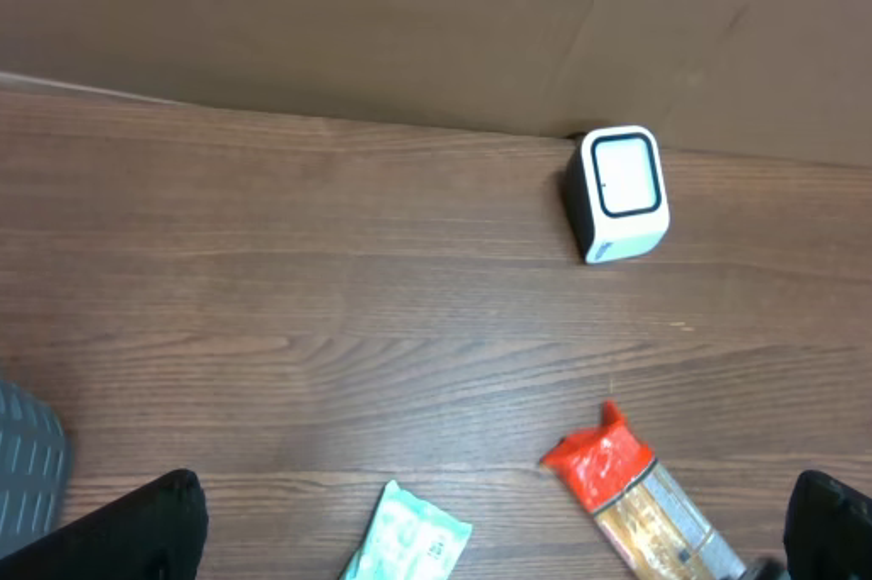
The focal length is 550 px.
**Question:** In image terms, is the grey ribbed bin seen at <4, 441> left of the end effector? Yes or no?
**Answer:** yes

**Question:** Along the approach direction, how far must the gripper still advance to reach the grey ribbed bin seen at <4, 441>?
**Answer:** 19.8 centimeters

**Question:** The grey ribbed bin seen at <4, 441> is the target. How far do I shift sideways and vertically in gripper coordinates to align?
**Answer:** left by 30.4 centimeters, down by 15.4 centimeters

